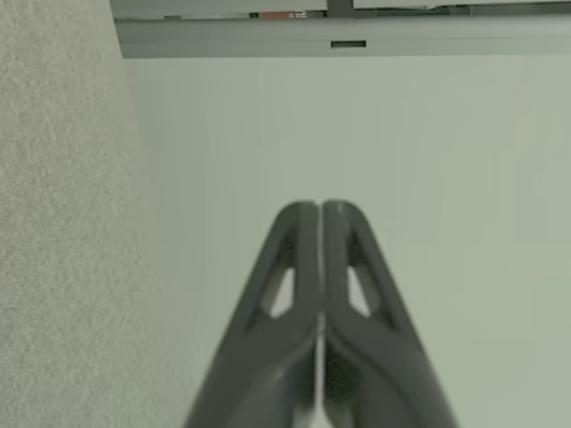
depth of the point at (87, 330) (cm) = 33.8
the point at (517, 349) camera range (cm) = 88.0
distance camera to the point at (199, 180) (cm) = 79.8
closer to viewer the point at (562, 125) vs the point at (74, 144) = point at (74, 144)
